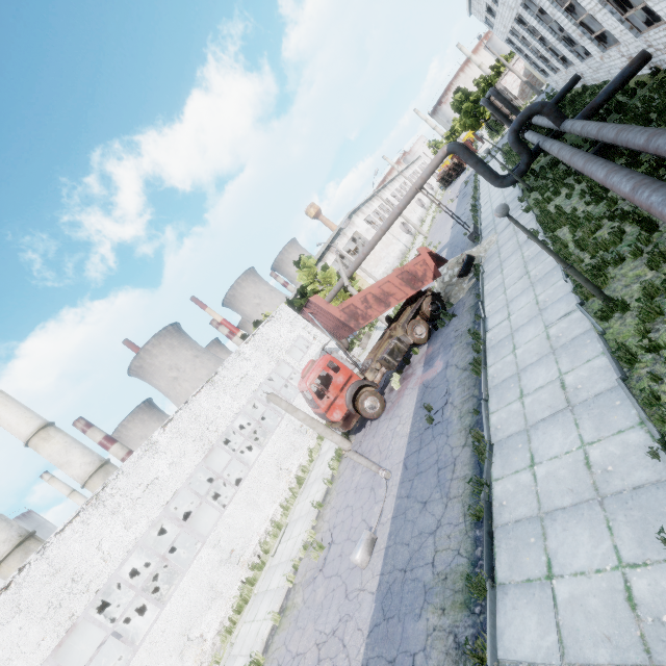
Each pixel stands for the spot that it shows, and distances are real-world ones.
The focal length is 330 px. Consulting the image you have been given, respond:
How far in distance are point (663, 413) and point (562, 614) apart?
3.22 m

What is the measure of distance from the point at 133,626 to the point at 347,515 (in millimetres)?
14920

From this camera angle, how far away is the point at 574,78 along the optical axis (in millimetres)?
23188

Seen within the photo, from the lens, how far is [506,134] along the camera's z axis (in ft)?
144

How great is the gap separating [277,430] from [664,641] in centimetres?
1888

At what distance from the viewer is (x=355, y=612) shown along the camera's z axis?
8062mm

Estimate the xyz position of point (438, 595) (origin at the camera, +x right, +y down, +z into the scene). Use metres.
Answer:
(2.03, 5.05, 6.41)

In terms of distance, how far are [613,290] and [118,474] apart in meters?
19.5

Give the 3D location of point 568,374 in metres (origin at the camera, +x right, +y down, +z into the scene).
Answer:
(5.19, 0.90, 7.33)

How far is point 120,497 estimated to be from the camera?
1477 cm

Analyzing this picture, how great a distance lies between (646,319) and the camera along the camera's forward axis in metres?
6.38

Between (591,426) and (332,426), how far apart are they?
35.9 ft

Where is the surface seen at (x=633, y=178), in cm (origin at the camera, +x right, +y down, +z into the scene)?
(704, -362, 781)

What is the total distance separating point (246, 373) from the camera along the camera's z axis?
72.9ft

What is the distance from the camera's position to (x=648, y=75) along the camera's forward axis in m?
15.0

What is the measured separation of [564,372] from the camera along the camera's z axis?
747cm

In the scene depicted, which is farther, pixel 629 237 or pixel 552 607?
pixel 629 237

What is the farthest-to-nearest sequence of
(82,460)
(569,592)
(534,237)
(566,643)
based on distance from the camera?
(82,460), (534,237), (569,592), (566,643)

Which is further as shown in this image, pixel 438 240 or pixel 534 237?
pixel 438 240

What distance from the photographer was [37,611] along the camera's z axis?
11.7 metres

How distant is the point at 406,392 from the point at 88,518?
14.3 metres

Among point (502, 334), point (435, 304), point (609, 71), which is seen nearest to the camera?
point (502, 334)

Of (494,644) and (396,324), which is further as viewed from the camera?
(396,324)
